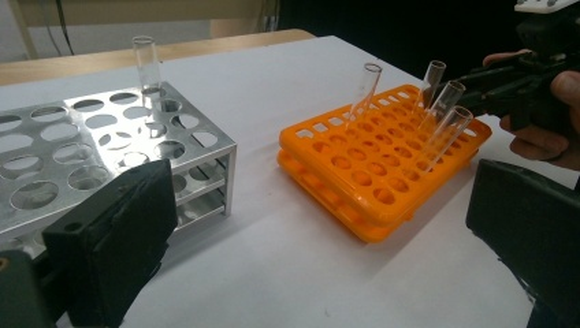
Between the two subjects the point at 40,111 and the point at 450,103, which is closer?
the point at 40,111

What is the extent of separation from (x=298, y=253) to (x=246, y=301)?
0.055m

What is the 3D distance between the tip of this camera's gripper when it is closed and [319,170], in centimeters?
13.0

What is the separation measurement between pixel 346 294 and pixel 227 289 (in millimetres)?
85

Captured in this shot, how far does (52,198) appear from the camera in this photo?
0.147 meters

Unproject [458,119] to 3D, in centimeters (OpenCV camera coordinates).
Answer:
(12.0, -3.2, 21.0)

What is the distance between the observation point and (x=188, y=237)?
226 mm

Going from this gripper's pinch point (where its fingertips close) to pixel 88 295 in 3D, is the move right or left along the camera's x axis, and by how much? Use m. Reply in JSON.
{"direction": "left", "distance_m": 0.049}

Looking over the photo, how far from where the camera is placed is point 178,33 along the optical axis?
7.260 feet

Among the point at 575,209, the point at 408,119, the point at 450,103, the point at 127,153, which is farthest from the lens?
the point at 408,119

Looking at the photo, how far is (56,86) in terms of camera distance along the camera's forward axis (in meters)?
0.340

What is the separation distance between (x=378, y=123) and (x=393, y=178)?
0.303 ft

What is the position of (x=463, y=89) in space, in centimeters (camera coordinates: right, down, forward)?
(14.3, -6.2, 24.3)

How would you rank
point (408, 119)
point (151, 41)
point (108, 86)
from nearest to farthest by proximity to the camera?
point (151, 41) → point (408, 119) → point (108, 86)

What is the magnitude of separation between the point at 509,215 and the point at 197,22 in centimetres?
269.8

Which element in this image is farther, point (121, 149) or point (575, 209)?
point (121, 149)

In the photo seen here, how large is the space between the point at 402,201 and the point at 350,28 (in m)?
1.282

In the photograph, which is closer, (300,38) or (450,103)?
(450,103)

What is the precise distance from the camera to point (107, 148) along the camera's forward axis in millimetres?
178

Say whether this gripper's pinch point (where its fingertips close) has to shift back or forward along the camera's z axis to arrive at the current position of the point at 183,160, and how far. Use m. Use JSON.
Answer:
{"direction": "forward", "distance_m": 0.069}

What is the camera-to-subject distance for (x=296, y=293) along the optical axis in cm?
20.9

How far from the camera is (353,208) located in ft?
0.746

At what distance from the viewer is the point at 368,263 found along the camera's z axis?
0.780ft

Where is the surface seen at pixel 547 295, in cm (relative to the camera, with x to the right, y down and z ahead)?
(6.0, 3.1, 6.9)

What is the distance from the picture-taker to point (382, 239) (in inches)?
9.27

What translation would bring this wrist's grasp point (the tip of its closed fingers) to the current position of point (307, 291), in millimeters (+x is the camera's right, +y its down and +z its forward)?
(3, 83, 97)
